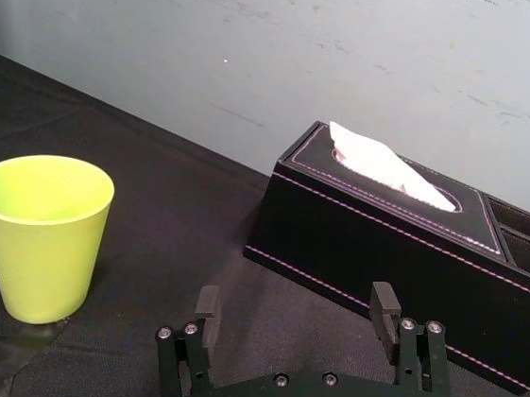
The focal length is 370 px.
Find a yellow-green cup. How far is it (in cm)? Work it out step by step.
Position in the image: (42, 204)
Opposite edges: (32, 156), (77, 307)
Size in pixels = √((77 - 32)² + (307 - 156)²) = 158 px
Real size ≈ 9.2 cm
Distance from the camera = focal length × real size / size in pixels = 370 × 9.2 / 158 = 21.5 cm
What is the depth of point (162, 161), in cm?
40.3
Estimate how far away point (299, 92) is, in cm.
66.0
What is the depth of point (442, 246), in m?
0.25
